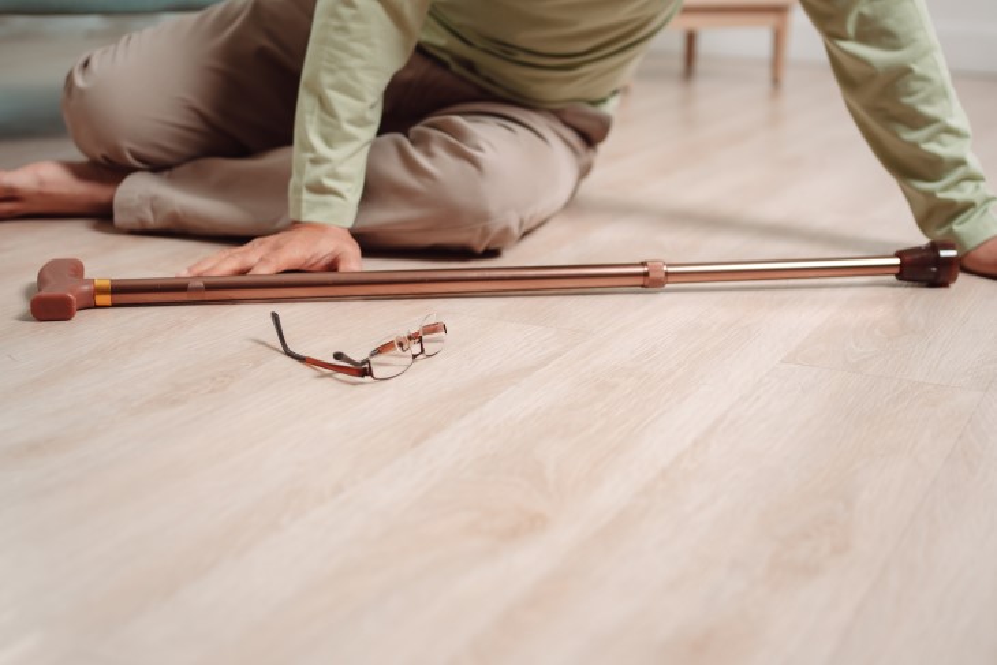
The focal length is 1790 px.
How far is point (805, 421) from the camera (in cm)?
136.1
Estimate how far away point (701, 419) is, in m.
1.362
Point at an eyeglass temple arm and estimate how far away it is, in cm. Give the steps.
Position in the image: (316, 361)
Endpoints: (271, 318), (365, 376)
Apparent size = sqrt((365 - 271)^2 + (376 - 318)^2) = 110 px
True size ≈ 8.8 cm
Depth = focal length * true size / apparent size = 1790 * 8.8 / 110 = 143.2 cm
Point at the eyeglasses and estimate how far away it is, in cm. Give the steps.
Position in the image: (383, 352)
Endpoints: (288, 355), (441, 346)
Apparent size = sqrt((441 - 288)^2 + (355 - 346)^2) = 153 px
True size ≈ 12.5 cm
Depth = focal length * true size / apparent size = 1790 * 12.5 / 153 = 146.2 cm
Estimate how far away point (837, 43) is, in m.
1.672
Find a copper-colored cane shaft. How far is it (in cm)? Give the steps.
Position in the image: (428, 284)
Endpoints: (32, 298), (953, 264)
Apparent size = sqrt((953 - 32)^2 + (298 - 264)^2) = 922 px
True size ≈ 82.0 cm
Depth = focal length * true size / apparent size = 1790 * 82.0 / 922 = 159.2 cm
